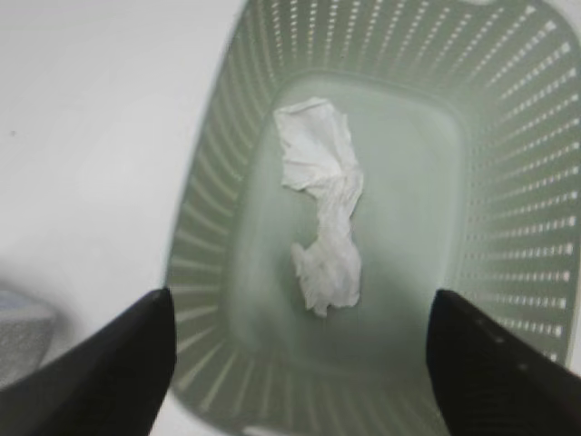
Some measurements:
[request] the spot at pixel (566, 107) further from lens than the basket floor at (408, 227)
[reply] no
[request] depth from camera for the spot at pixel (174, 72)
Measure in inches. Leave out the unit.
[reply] 10.9
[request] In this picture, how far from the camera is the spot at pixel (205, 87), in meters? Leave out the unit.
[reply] 0.276
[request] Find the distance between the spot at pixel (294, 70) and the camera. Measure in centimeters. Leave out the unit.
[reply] 25.9
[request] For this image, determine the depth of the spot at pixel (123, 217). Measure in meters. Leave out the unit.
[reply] 0.255
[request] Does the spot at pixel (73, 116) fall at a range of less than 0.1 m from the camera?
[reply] no
